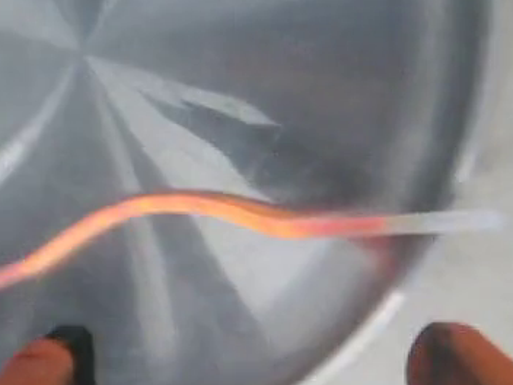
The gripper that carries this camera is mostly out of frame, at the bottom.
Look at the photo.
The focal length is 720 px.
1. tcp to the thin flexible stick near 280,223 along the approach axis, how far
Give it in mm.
Roughly 92 millimeters.
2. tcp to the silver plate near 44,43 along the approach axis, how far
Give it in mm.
Roughly 145 millimeters.
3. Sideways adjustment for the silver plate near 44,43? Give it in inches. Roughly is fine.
My estimate is 3 inches to the left.
